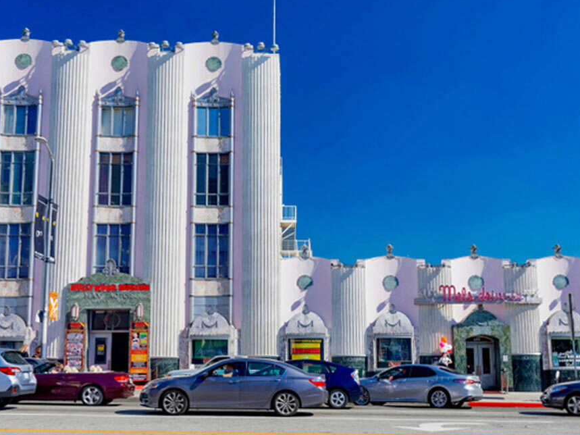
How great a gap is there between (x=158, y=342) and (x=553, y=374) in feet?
55.4

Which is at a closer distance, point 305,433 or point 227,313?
point 305,433

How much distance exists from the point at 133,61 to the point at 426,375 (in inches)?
801

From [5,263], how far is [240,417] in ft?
63.3

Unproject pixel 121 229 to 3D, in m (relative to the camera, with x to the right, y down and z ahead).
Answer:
(-7.55, 0.53, 30.99)

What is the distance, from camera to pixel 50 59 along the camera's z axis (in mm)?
32138

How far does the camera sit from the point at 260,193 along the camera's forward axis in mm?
31130

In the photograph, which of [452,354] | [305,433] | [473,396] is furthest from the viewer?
[452,354]

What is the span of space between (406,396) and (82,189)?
58.5 feet

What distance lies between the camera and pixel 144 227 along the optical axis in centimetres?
3086

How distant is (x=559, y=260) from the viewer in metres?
30.6

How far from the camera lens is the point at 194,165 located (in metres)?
31.6

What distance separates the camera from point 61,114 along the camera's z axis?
31.4m

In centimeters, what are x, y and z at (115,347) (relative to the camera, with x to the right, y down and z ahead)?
(-771, 573, 3032)

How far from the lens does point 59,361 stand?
2155cm

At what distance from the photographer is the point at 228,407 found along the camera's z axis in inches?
621

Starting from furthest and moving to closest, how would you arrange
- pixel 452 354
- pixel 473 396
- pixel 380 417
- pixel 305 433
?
pixel 452 354 → pixel 473 396 → pixel 380 417 → pixel 305 433

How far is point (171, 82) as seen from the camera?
31.8 metres

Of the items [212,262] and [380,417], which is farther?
[212,262]

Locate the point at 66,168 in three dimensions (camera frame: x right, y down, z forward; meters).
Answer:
(-10.02, -2.19, 30.93)

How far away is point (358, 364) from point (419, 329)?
9.86 ft

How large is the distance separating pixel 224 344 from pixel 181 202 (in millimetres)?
6564

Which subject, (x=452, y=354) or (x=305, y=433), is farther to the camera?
(x=452, y=354)
